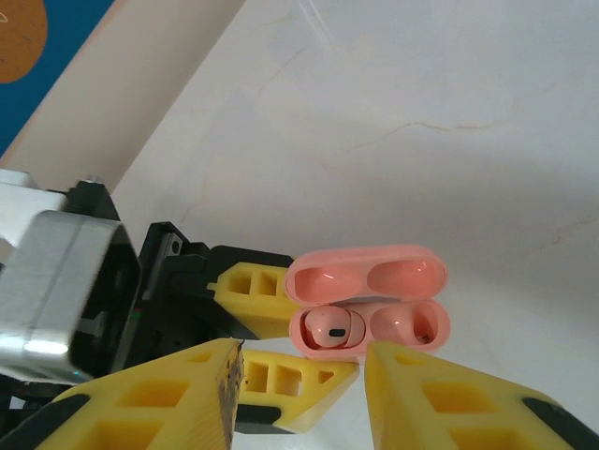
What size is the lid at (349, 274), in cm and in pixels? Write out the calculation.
True size ≈ 5.8 cm
Edges: (285, 278), (445, 270)
Size in pixels = √((445 - 285)² + (278 - 270)²) = 160 px
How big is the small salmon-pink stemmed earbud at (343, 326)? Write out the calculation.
True size ≈ 2.3 cm
Edges: (305, 326), (364, 326)
Size in pixels = 364 - 305 = 59 px
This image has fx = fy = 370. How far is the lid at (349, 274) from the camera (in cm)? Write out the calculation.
Distance from the camera = focal length × true size / size in pixels = 370 × 5.8 / 160 = 13.4 cm
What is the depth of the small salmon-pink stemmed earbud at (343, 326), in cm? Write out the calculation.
Distance from the camera = focal length × true size / size in pixels = 370 × 2.3 / 59 = 14.4 cm
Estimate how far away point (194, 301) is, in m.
0.16
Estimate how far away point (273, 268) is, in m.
0.16
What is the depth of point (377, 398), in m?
0.08
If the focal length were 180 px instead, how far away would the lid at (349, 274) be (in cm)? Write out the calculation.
Distance from the camera = focal length × true size / size in pixels = 180 × 5.8 / 160 = 6.5 cm
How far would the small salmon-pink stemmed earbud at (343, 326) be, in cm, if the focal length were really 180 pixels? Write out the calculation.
Distance from the camera = focal length × true size / size in pixels = 180 × 2.3 / 59 = 7.0 cm
